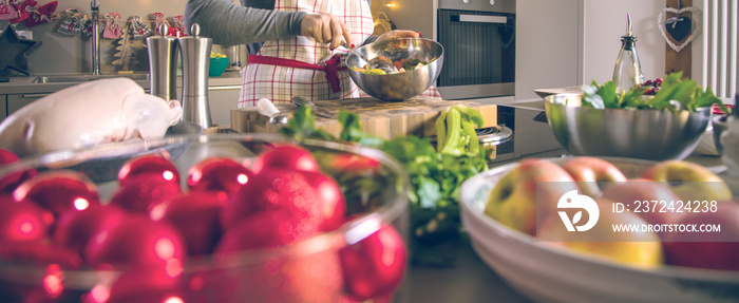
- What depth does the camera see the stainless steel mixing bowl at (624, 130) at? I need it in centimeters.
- Roughly 87.1 cm.
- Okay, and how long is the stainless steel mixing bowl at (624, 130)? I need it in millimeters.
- Estimated 204 mm.
